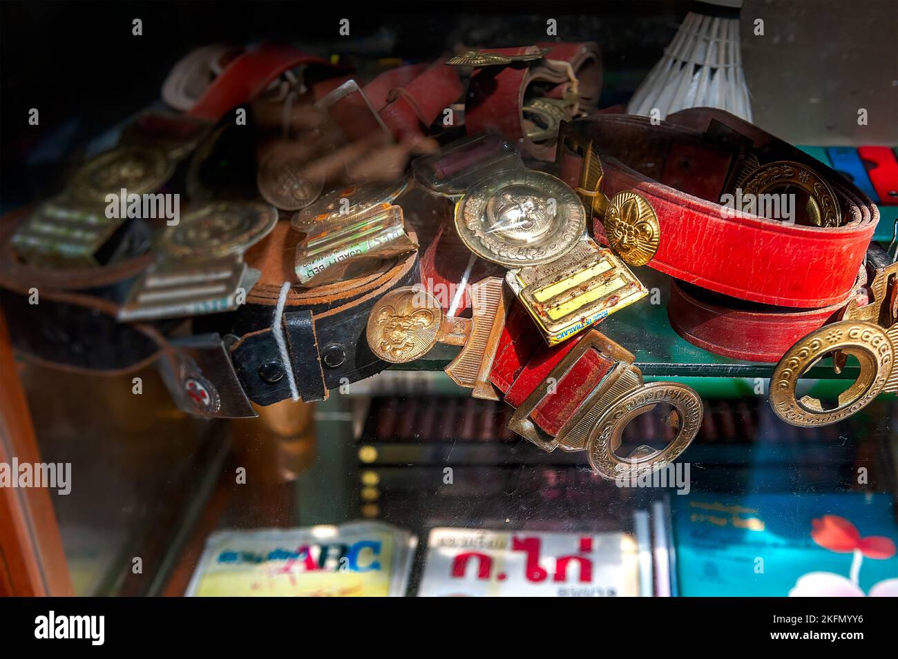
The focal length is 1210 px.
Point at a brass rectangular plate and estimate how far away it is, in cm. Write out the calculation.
Pixel: (188, 289)
Opposite edges: (119, 310), (259, 272)
Span in pixels = √((259 − 119)² + (310 − 272)²) = 145 px
True span ≈ 4.8 cm
Depth = focal length × true span ÷ span in pixels = 1210 × 4.8 ÷ 145 = 40.1 cm
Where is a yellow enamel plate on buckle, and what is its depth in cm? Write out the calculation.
Pixel: (575, 290)
Opposite edges: (521, 302), (635, 277)
Span in pixels = √((635 − 521)² + (302 − 277)²) = 117 px
True span ≈ 4.1 cm
Depth = focal length × true span ÷ span in pixels = 1210 × 4.1 ÷ 117 = 42.4 cm
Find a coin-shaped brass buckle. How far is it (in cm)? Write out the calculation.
Pixel: (520, 218)
Opposite edges: (455, 219), (586, 218)
Span in pixels = √((586 − 455)² + (219 − 218)²) = 131 px
True span ≈ 4.7 cm
Depth = focal length × true span ÷ span in pixels = 1210 × 4.7 ÷ 131 = 43.4 cm
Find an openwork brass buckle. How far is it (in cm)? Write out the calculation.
Pixel: (610, 412)
Opposite edges: (524, 401), (700, 423)
Span in pixels = √((700 − 524)² + (423 − 401)²) = 177 px
True span ≈ 6.4 cm
Depth = focal length × true span ÷ span in pixels = 1210 × 6.4 ÷ 177 = 43.8 cm
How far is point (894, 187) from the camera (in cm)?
49.7
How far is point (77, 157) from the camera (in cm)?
39.9
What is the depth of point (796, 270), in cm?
42.0
